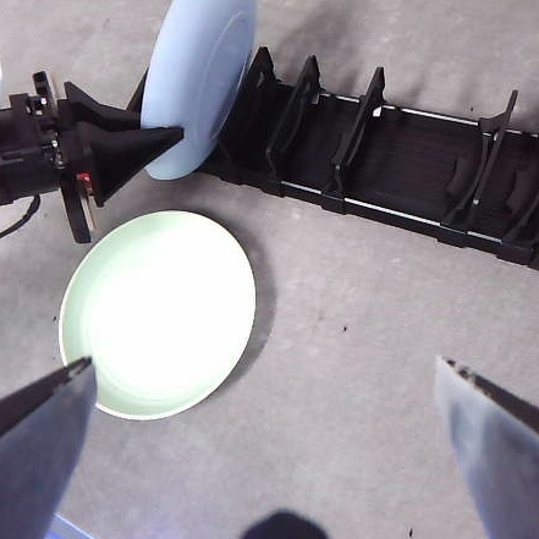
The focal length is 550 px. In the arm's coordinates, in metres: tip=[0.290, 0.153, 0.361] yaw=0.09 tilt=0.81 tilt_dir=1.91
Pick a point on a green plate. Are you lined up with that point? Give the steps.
Green plate: pixel (158, 311)
Where the gripper would land if lowered straight down: (382, 466)
Gap right in the picture: about -0.207 m
Gap up in the picture: about 0.145 m
Picture right, in the arm's axes = (cos(yaw), sin(yaw)) = (cos(0.09), sin(0.09)) = (0.996, 0.090)
Picture up, in the arm's axes = (-sin(yaw), cos(yaw)) = (-0.090, 0.996)
Move = gap right * picture right + gap up * picture up = -0.207 * (0.996, 0.090) + 0.145 * (-0.090, 0.996) = (-0.219, 0.126) m
Target = tip + move = (0.290, 0.153) + (-0.219, 0.126) = (0.071, 0.279) m
Length of the move = sqrt((-0.219)^2 + 0.126^2) = 0.253 m
Lined up (within 0.02 m)? 0.253 >= 0.02, so no
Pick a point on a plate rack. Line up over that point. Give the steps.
Plate rack: pixel (427, 159)
Where the gripper would land if lowered straight down: (382, 466)
Gap right in the picture: about 0.061 m
Gap up in the picture: about 0.266 m
Picture right, in the arm's axes = (cos(yaw), sin(yaw)) = (cos(0.09), sin(0.09)) = (0.996, 0.090)
Picture up, in the arm's axes = (-sin(yaw), cos(yaw)) = (-0.090, 0.996)
Move = gap right * picture right + gap up * picture up = 0.061 * (0.996, 0.090) + 0.266 * (-0.090, 0.996) = (0.037, 0.270) m
Target = tip + move = (0.290, 0.153) + (0.037, 0.270) = (0.327, 0.423) m
Length of the move = sqrt(0.037^2 + 0.270^2) = 0.273 m
Already lined up (within 0.02 m)? 0.273 >= 0.02, so no
